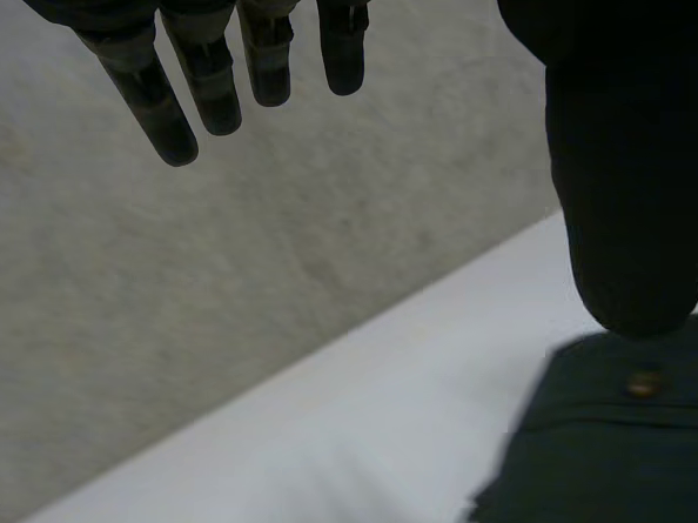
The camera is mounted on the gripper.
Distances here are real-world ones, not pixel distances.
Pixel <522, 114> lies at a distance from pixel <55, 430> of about 0.857 meters.
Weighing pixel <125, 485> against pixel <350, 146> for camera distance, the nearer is pixel <125, 485>.
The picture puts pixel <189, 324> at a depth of 0.622 meters.
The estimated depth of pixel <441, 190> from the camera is 0.760 meters.
